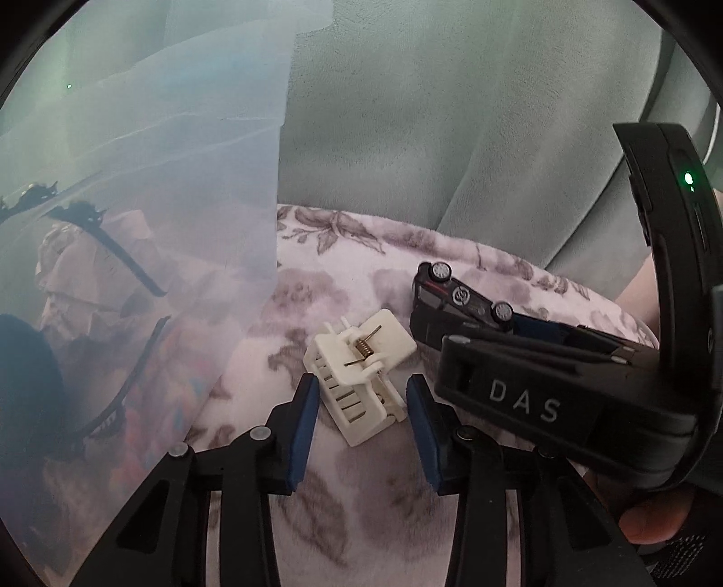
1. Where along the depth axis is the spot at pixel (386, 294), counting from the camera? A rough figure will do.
176mm
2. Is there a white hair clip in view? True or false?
true
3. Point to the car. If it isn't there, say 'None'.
(457, 294)
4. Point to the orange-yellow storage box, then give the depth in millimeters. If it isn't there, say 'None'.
None
